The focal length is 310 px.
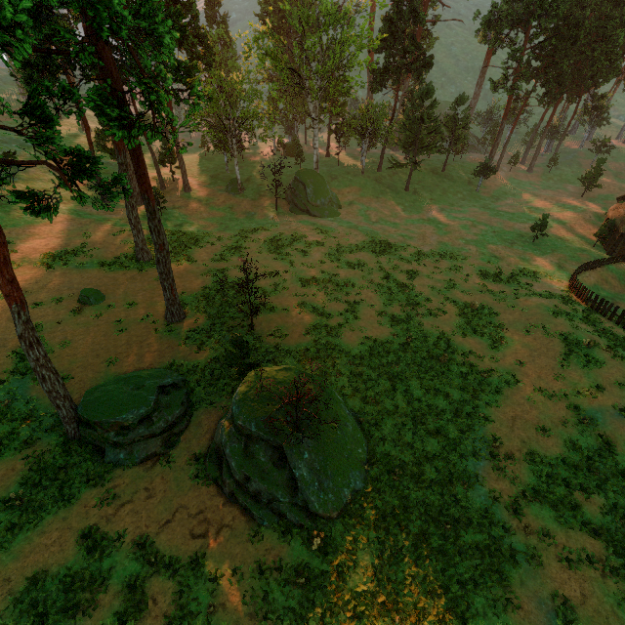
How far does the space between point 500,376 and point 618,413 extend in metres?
5.90

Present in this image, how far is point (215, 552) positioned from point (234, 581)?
1303mm

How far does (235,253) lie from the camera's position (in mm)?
32500

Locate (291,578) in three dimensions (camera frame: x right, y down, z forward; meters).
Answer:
(-0.81, 10.26, 12.05)

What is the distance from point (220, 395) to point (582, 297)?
3129cm

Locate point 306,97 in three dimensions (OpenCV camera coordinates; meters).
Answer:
(-0.83, -28.06, 40.72)

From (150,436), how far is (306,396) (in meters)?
7.75

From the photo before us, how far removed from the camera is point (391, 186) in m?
50.9

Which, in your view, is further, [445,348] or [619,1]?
[619,1]

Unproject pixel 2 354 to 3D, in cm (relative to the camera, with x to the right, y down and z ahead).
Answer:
(-1888, 253, 1903)

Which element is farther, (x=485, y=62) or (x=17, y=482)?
(x=485, y=62)

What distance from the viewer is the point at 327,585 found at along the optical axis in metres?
12.0

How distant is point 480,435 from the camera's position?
56.4 feet

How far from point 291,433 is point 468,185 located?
56.2 m

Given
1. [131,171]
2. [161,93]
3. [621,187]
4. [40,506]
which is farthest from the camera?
[621,187]

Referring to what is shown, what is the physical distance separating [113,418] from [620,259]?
4903cm

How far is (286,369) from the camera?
54.0 feet

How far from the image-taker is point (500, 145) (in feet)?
238

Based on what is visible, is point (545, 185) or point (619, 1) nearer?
point (619, 1)

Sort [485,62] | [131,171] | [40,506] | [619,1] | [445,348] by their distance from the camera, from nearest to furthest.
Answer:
[40,506] → [445,348] → [131,171] → [619,1] → [485,62]

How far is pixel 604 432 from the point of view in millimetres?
17031

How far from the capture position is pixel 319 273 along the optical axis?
2997cm

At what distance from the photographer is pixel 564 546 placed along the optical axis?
12.8 m
